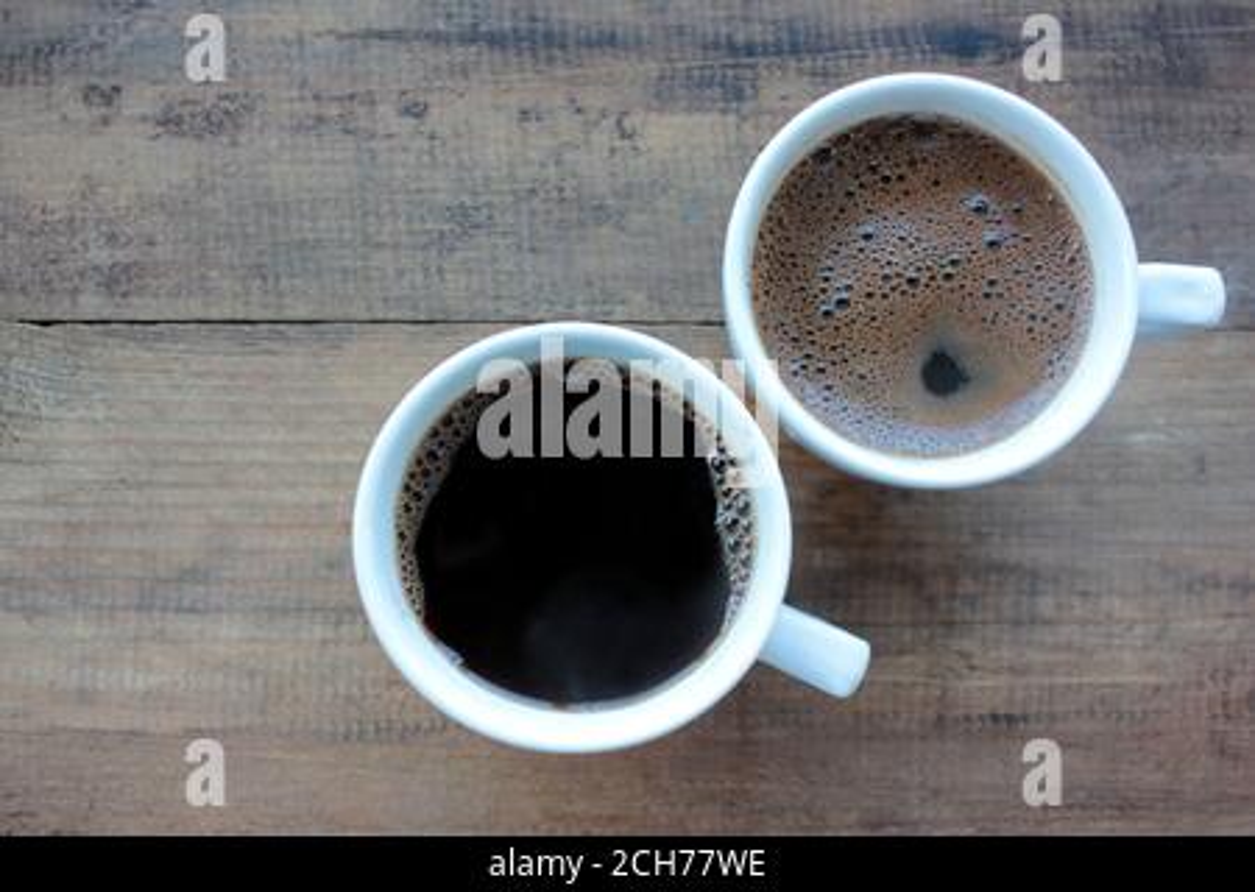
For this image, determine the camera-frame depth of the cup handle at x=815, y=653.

20.7 in

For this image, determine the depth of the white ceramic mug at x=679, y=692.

20.6 in

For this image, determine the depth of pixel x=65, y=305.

22.6 in

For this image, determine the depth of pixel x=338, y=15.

22.7 in

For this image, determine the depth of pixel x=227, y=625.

22.3 in

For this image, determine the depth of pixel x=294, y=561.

22.3 in

